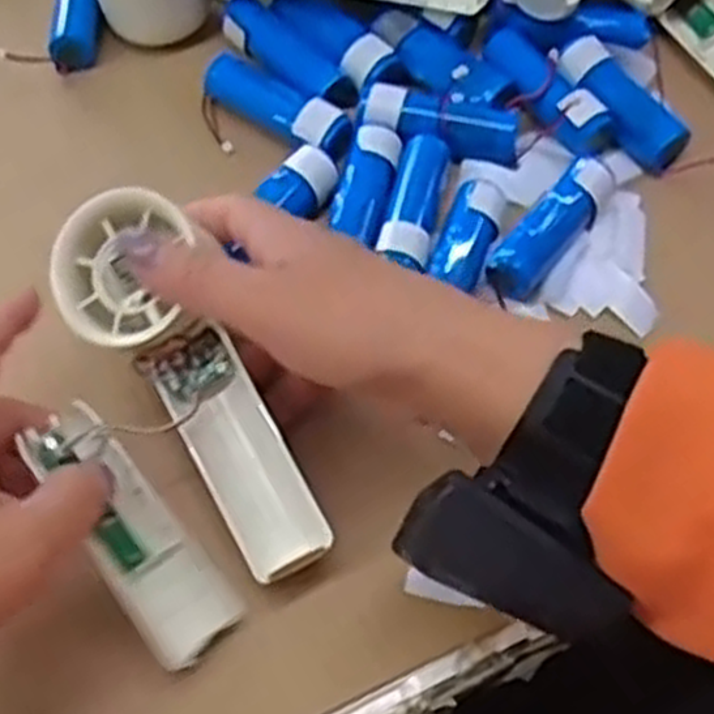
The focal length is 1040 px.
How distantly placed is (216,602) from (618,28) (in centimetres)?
32.9

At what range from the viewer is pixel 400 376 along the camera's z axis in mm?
340

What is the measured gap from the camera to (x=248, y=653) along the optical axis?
366 mm

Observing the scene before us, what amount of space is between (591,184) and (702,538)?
198 mm

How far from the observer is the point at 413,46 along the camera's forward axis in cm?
50.8

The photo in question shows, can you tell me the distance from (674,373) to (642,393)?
0.035 ft

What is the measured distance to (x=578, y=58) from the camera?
1.635 feet

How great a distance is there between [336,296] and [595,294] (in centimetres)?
14.7

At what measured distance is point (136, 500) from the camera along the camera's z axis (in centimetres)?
36.4

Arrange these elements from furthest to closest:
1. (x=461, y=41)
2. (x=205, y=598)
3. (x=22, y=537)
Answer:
(x=461, y=41)
(x=205, y=598)
(x=22, y=537)

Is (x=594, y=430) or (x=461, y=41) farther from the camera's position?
(x=461, y=41)

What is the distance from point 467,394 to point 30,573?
0.145 m

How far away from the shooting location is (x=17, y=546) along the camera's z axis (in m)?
0.298

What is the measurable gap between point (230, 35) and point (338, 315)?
22.3 centimetres

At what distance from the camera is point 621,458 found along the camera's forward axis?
0.316 meters

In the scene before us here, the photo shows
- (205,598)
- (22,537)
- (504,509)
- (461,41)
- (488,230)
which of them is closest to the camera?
(22,537)

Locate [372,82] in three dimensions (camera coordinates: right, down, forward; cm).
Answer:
(0.7, -12.4, 48.4)

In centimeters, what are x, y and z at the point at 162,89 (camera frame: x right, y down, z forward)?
(-9.3, -12.8, 50.1)

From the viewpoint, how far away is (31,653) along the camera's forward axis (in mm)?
345

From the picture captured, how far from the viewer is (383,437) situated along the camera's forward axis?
1.339 ft

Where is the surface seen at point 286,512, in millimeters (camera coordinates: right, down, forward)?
(-26, 57, 378)

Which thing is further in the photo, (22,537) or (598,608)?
(598,608)
